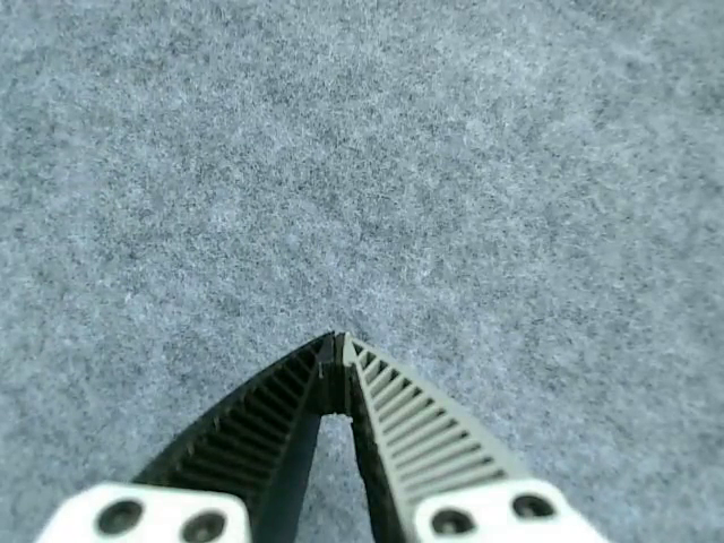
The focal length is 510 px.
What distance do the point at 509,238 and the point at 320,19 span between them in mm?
79

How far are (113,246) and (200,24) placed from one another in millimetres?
66

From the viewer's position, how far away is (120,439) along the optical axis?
129mm

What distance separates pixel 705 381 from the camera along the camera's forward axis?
0.130 meters

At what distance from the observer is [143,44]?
0.472ft

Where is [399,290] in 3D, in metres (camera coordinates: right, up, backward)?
(0.012, -0.006, -0.133)

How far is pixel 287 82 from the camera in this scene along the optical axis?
141 millimetres

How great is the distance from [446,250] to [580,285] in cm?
3.5

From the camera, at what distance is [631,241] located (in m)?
0.134

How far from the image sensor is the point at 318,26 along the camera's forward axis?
14.2cm

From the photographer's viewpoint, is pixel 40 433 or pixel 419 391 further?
pixel 40 433

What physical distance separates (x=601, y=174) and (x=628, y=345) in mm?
45

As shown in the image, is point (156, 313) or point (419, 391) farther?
point (156, 313)

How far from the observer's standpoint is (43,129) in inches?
5.54

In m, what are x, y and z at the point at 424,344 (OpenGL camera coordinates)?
(0.018, -0.020, -0.131)

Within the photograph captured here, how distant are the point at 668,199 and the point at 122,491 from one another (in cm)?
13.9

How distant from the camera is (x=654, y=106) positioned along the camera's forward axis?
0.453ft

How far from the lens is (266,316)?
0.434 feet

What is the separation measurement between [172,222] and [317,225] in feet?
0.126

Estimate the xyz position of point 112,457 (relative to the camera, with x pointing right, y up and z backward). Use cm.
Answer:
(-6.0, -4.8, -12.9)
